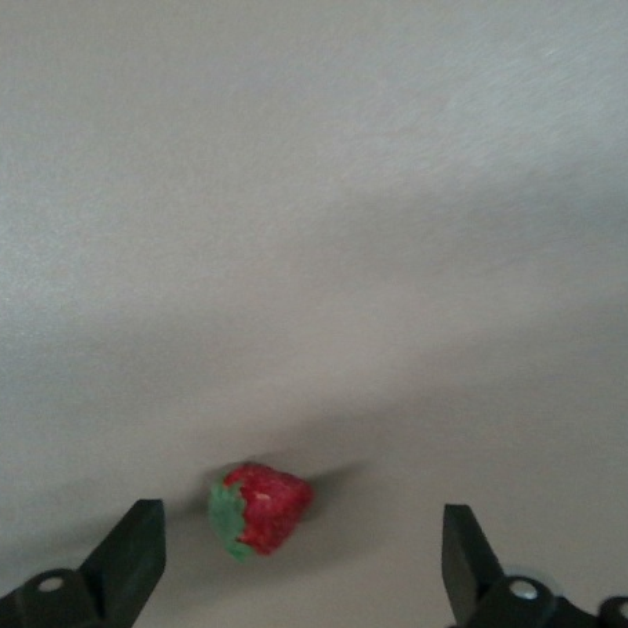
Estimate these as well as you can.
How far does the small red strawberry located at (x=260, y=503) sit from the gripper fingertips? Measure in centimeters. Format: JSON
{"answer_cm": 2.0}
